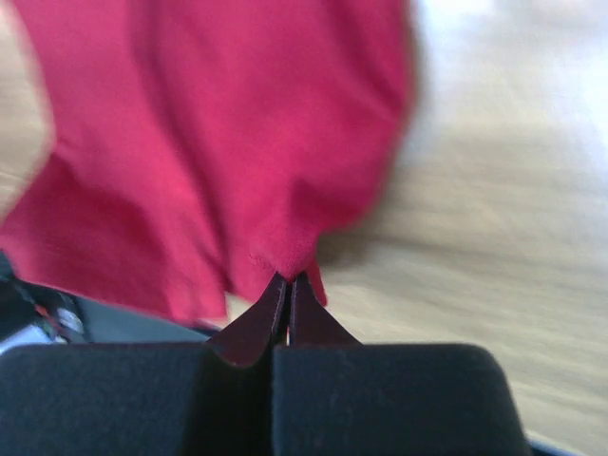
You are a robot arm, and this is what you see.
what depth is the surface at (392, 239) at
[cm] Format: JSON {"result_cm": 16.2}
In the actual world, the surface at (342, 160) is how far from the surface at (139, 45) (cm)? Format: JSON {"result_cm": 11.5}
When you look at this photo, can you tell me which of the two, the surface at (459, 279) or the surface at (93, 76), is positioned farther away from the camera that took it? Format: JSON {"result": "surface at (93, 76)"}
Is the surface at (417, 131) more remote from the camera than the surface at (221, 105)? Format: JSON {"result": false}
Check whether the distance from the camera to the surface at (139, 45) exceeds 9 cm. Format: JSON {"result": true}
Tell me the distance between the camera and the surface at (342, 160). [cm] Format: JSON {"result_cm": 14.9}
